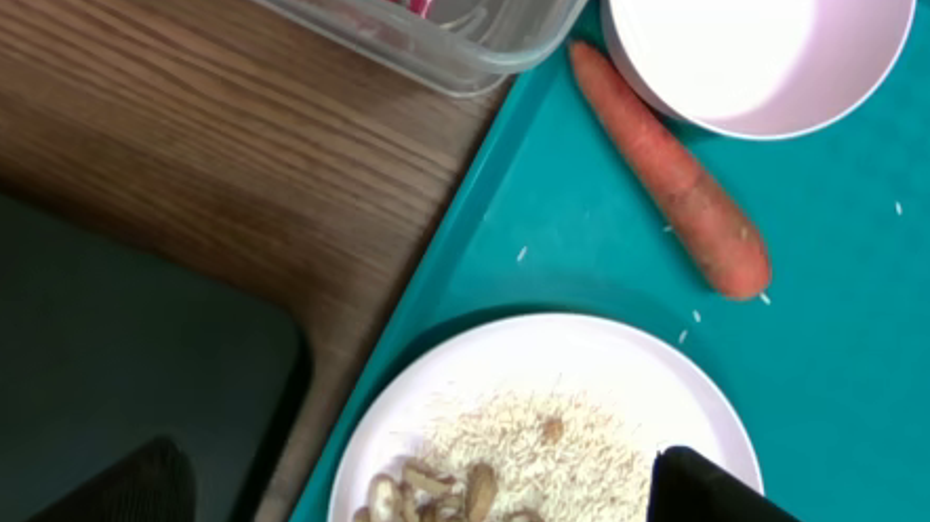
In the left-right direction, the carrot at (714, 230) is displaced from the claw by 11.9 centimeters to the right.
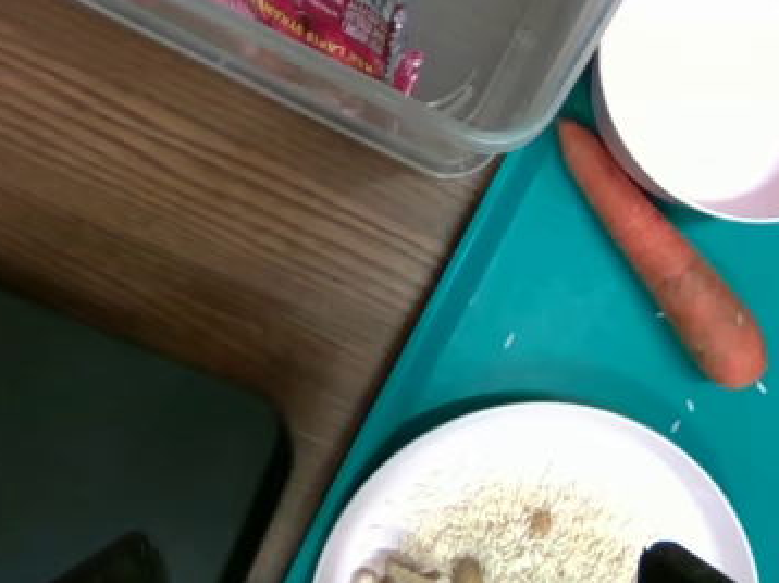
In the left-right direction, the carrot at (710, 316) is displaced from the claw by 12.1 centimeters to the right.
